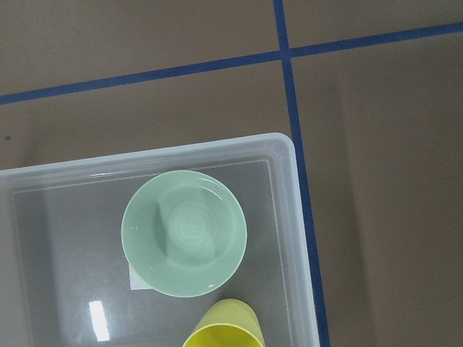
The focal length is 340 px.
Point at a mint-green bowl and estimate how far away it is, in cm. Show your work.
Position in the image: (184, 232)
Edges: (184, 170), (184, 297)
Apparent size = 297 - 170 = 127 px
True size ≈ 12.4 cm
Distance from the camera = focal length × true size / apparent size = 340 × 12.4 / 127 = 33.2 cm
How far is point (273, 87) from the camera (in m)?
0.35
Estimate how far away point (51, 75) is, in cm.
37.0
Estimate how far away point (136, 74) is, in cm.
36.4
